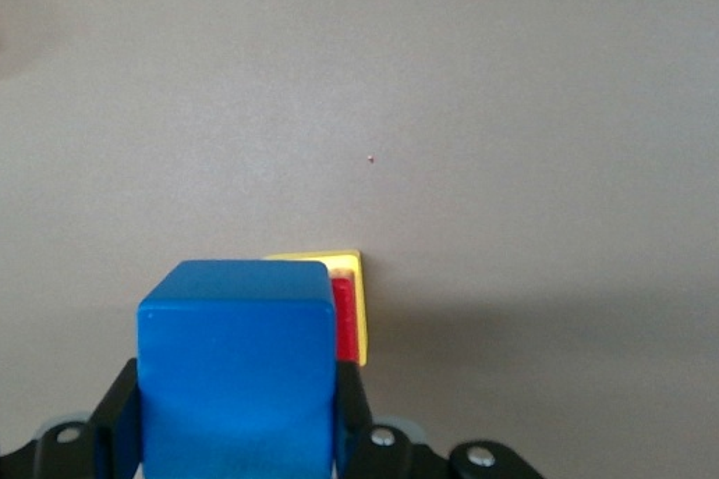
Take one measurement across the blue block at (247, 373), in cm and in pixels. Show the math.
Real span ≈ 5.0 cm
Edges: (138, 373), (336, 373)
Span in the image = 336 − 138 = 198 px
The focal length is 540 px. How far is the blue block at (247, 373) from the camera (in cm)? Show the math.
Depth = focal length × real span ÷ span in the image = 540 × 5.0 ÷ 198 = 13.6 cm
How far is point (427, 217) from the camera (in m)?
0.283
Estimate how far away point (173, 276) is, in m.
0.165
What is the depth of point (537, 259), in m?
0.273
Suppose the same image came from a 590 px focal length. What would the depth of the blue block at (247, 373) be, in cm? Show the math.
Depth = focal length × real span ÷ span in the image = 590 × 5.0 ÷ 198 = 14.9 cm
